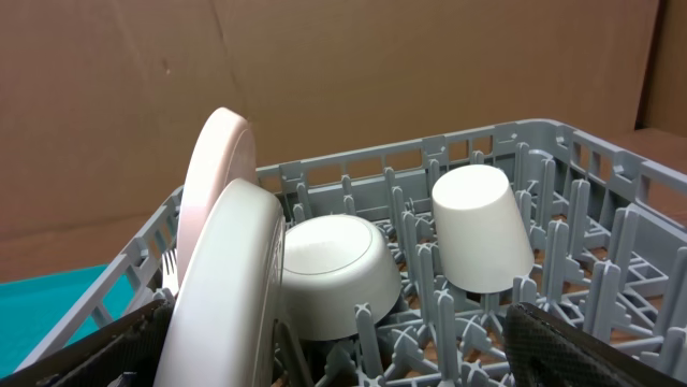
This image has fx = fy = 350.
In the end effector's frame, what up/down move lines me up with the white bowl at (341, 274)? 88 mm down
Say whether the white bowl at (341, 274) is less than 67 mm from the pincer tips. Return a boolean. False
